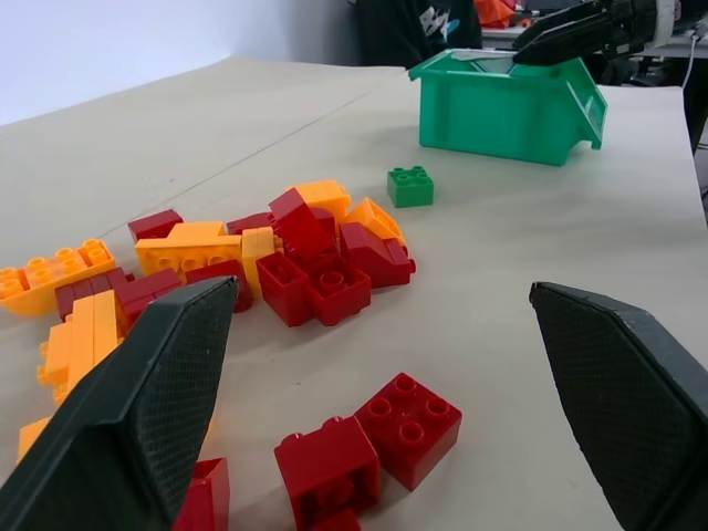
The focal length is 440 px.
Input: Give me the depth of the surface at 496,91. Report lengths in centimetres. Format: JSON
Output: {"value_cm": 38.8}
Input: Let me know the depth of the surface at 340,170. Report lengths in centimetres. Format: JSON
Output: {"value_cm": 41.8}
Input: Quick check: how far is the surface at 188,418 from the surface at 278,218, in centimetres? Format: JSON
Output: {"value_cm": 17.5}
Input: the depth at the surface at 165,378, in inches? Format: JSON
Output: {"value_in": 2.6}
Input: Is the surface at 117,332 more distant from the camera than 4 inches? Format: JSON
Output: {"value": true}
